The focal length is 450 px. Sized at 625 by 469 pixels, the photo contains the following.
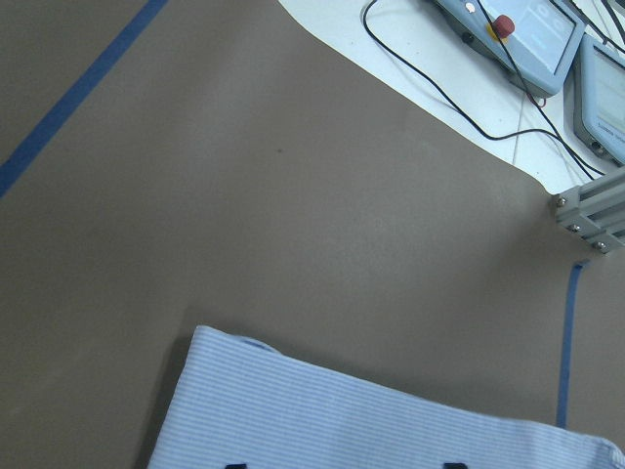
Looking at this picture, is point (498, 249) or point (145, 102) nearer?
point (145, 102)

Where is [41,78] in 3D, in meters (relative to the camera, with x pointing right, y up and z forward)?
(-0.155, 0.090, 0.258)

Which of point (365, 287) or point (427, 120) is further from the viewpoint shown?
point (427, 120)

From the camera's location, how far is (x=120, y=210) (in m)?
0.252

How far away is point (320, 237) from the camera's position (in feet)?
0.989

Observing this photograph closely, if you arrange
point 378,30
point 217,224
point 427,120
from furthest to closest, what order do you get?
1. point 378,30
2. point 427,120
3. point 217,224

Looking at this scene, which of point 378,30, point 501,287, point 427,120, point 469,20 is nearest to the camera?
point 501,287

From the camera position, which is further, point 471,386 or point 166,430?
point 471,386

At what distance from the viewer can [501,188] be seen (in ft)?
1.299

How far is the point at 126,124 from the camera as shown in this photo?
0.270 meters

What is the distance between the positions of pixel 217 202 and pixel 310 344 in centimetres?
10.3

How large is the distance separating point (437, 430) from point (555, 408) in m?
0.113

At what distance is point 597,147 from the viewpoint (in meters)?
0.669

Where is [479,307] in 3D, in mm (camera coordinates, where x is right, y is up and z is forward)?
(125, -53, 340)

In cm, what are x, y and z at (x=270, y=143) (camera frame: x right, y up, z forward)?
(-2.9, 6.4, 31.0)

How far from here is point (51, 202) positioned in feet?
0.780

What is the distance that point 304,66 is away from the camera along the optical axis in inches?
13.65

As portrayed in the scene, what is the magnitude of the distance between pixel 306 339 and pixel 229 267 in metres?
0.063

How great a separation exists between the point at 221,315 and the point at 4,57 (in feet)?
0.619

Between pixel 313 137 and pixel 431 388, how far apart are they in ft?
0.624

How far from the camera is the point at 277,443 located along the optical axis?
0.245m

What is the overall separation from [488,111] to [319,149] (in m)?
0.376

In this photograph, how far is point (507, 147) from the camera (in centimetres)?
59.8
